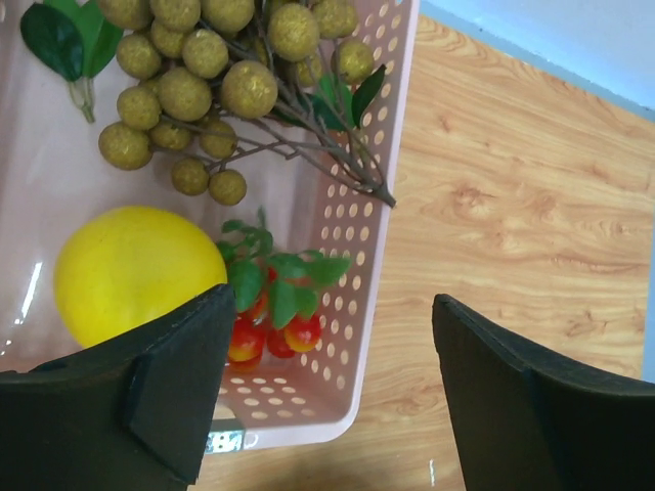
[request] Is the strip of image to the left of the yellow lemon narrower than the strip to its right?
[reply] yes
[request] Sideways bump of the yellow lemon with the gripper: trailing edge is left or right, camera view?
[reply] right
